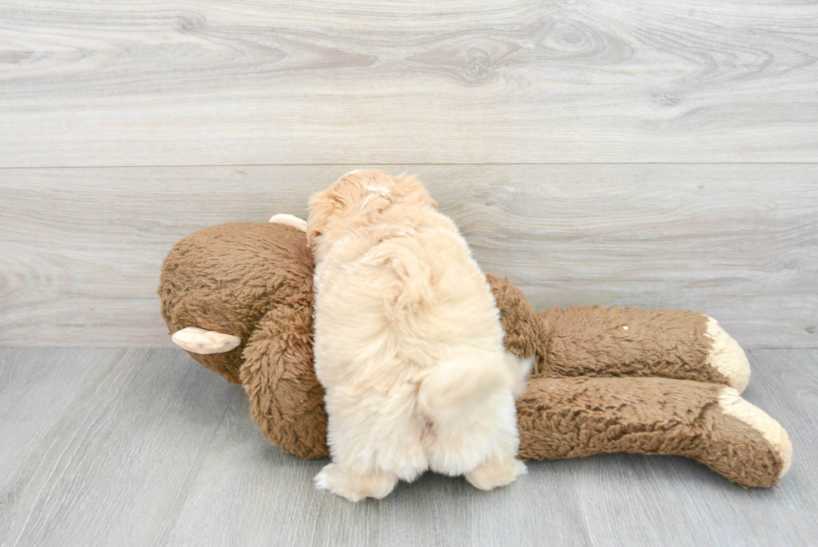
Width of the cream puppy near <407, 343> please.
a. 153 millimeters
b. 104 millimeters
c. 48 millimeters
d. 71 millimeters
a
Which object has the greater depth, the brown teddy bear near <564, 345> or the cream puppy near <407, 343>?
a. the brown teddy bear
b. the cream puppy
a
Which of the brown teddy bear near <564, 345> and the cream puppy near <407, 343> is the physically bigger object?
a. the cream puppy
b. the brown teddy bear
b
How far apart are the cream puppy near <407, 343> and the brown teddy bear near <564, 345> in real space, point to point?
a. 112 millimeters
b. 211 millimeters
b
